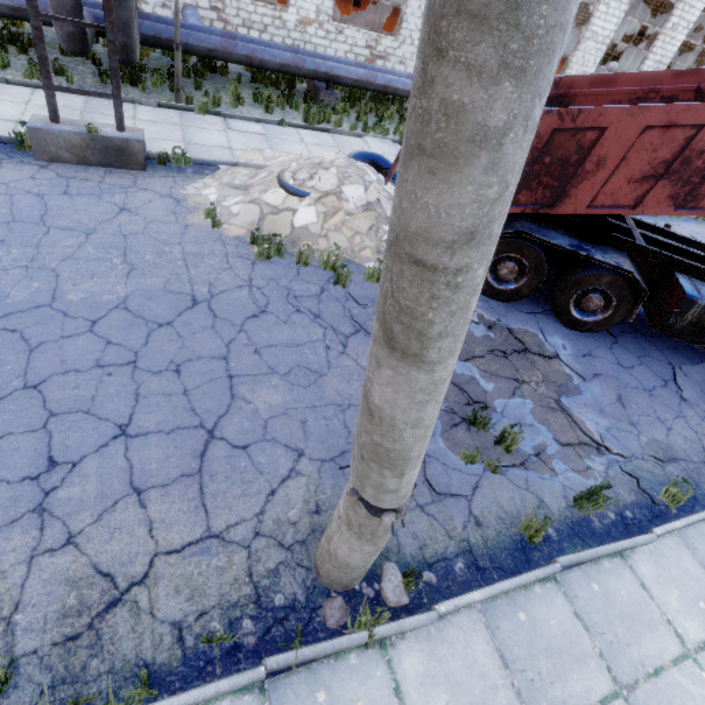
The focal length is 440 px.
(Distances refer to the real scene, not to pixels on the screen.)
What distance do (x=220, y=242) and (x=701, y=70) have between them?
28.9ft

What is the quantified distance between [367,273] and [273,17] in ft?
45.3

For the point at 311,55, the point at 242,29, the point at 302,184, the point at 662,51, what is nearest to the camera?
the point at 302,184

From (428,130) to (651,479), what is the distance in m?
6.35

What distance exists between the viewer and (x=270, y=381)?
5468 millimetres

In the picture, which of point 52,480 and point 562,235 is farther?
point 562,235

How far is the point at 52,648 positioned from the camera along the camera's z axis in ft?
10.7

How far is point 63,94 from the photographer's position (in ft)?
32.5

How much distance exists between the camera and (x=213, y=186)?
847cm

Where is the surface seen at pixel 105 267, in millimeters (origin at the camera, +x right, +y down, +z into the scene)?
(-3463, -1202, 6197)

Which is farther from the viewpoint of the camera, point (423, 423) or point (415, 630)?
point (415, 630)

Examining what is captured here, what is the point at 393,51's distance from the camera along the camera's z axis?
17345 mm

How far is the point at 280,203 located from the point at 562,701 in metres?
7.61

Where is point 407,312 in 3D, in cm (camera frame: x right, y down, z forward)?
(22, -16, 170)

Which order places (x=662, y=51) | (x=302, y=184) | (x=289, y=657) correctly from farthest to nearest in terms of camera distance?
(x=662, y=51), (x=302, y=184), (x=289, y=657)

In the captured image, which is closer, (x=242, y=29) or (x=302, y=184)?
(x=302, y=184)

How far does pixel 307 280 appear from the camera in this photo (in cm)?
714

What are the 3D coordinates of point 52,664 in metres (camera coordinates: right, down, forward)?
(-2.10, 2.19, 3.20)

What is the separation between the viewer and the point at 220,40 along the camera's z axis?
11959 mm

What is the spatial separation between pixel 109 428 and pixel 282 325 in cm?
254

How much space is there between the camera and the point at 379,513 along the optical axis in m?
3.06

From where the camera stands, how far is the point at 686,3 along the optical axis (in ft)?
64.0

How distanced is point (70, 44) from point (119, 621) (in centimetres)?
1102
